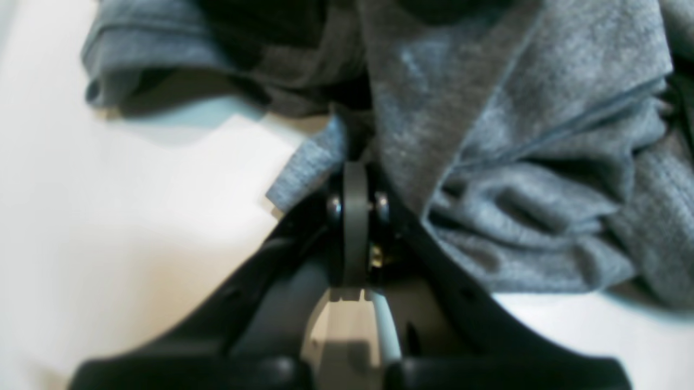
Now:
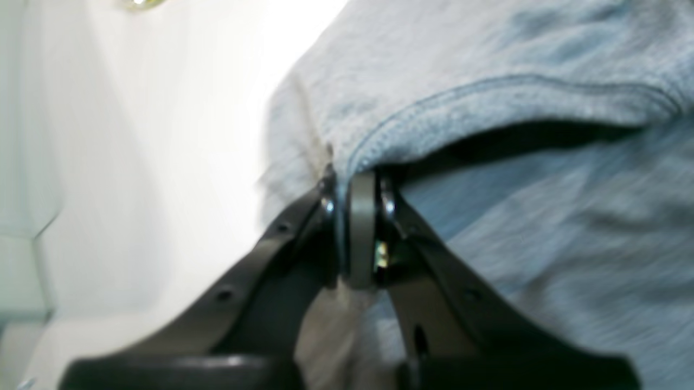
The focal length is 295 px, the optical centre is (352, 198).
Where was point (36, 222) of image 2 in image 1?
out of view
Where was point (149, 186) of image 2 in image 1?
out of view
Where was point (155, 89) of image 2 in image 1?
out of view
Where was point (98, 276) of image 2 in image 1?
out of view
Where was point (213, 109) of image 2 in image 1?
out of view
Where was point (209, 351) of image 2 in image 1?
on the gripper
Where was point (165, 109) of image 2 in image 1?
out of view
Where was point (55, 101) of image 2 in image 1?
out of view
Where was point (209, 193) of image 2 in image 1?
out of view
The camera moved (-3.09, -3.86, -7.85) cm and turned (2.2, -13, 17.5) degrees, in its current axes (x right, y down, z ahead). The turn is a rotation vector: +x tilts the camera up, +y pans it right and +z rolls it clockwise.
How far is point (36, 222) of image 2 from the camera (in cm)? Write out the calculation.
In image 1: out of view, so can't triangulate
Depth ≈ 32.4 cm
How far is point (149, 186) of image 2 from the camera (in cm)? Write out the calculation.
In image 1: out of view, so can't triangulate
Depth ≈ 28.1 cm
